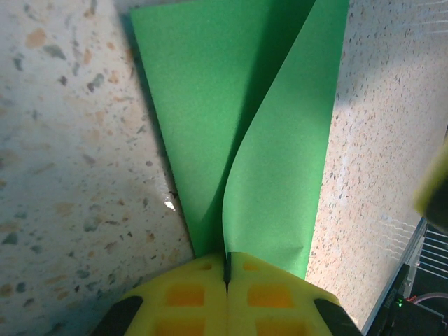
What advance is still needed to bring the fingertips level with the thin bright green paper sheet at column 213, row 54?
0.8 cm.
How far do I shift left or right to line up with the thin bright green paper sheet at column 213, row 54?
Left 0.4 cm.
you need to point at the thin bright green paper sheet at column 213, row 54 - up or down in your camera picture?
Up.
